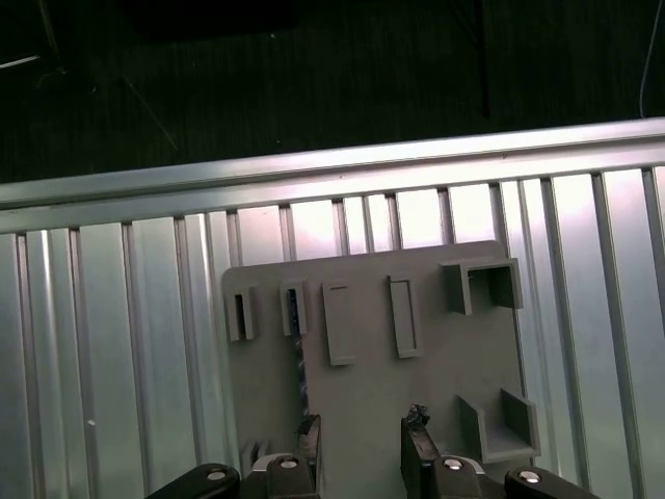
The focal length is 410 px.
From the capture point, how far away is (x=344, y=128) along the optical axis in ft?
3.602

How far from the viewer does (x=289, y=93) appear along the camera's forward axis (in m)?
1.106

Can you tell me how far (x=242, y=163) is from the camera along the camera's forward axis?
1.001ft

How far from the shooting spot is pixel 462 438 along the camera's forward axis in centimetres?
29.3

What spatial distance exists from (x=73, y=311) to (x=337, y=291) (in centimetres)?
19.6

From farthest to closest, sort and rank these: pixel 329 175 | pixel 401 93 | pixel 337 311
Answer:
pixel 401 93, pixel 329 175, pixel 337 311

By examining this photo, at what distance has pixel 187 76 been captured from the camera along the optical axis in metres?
1.105

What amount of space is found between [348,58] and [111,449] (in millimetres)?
1078

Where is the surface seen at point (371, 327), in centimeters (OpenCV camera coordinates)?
(2.8, 5.3, 29.7)

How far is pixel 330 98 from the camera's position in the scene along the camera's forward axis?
1105 mm

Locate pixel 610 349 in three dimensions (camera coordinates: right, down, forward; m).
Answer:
(0.209, 0.072, 0.306)

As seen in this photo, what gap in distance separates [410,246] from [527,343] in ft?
0.372

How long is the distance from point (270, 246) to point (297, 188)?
0.048 m

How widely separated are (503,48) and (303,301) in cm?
114.0

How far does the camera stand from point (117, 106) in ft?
3.604

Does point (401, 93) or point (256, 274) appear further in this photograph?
point (401, 93)

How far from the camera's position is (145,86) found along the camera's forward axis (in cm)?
110.2

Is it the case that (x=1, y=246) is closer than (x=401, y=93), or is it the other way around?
(x=1, y=246)

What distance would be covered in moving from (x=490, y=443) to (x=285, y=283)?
6.87 inches

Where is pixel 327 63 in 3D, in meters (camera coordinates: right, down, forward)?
(-0.013, -0.516, 1.112)

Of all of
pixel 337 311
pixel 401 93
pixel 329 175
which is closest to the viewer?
pixel 337 311

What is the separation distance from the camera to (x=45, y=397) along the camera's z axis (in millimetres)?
298

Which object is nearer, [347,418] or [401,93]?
[347,418]
